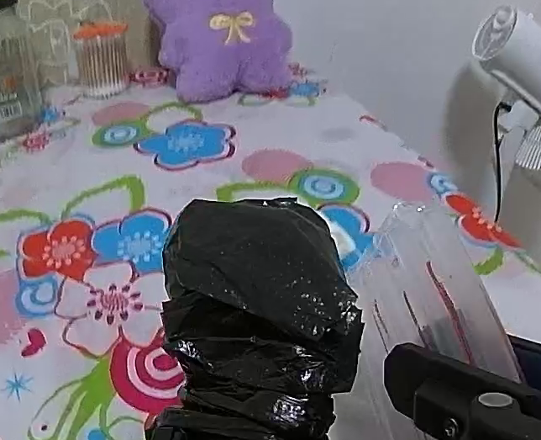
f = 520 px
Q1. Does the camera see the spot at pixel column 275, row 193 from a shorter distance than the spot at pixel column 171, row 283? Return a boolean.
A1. False

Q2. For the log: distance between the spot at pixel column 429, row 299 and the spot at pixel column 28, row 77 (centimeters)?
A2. About 44.5 cm.

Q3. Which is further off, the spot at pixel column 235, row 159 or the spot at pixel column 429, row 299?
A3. The spot at pixel column 235, row 159.

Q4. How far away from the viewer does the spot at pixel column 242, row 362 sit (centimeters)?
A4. About 11.0 cm.

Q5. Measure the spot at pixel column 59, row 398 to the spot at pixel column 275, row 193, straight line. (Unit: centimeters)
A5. About 20.1 cm.

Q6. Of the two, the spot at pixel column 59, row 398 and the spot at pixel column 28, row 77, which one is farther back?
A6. The spot at pixel column 28, row 77.

